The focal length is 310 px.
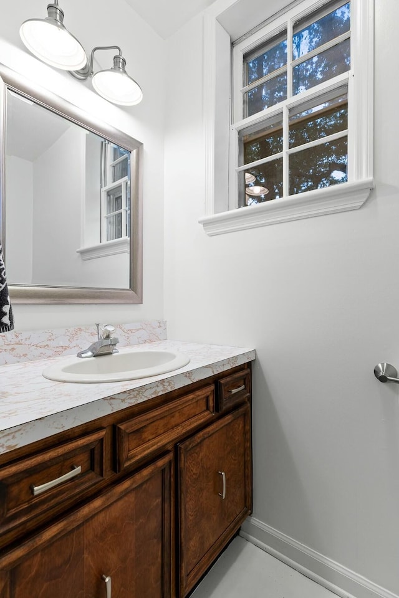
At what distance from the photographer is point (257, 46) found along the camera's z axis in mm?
1638

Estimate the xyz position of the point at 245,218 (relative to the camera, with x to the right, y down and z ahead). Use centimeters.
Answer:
(21, -37, 142)

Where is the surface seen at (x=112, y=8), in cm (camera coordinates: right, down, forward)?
(-43, -142, 150)

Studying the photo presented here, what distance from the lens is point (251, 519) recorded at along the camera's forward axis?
140cm

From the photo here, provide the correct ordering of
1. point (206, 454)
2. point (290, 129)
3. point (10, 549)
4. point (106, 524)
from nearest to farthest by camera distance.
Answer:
1. point (10, 549)
2. point (106, 524)
3. point (206, 454)
4. point (290, 129)

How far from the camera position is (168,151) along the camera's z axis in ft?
5.82

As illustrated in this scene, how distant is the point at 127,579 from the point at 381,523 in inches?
34.9

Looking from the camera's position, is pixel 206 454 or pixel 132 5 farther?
pixel 132 5

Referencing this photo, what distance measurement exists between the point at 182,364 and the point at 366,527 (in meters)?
0.91

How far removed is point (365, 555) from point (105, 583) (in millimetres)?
948

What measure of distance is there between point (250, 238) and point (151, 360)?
0.71 m

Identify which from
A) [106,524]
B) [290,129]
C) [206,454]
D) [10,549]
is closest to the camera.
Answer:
[10,549]

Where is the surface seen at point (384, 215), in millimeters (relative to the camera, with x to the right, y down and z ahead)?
(660, -298, 1089)

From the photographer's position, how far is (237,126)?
1.64 meters

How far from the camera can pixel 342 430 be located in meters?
1.17

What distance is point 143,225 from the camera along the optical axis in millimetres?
1650

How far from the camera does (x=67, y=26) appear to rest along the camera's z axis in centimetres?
132

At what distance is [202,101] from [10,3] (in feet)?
2.84

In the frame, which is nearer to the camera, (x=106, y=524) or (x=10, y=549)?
(x=10, y=549)

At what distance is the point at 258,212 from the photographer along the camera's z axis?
4.49 feet

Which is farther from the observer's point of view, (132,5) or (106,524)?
(132,5)

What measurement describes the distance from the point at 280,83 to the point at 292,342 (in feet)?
4.23

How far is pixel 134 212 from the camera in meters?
1.59
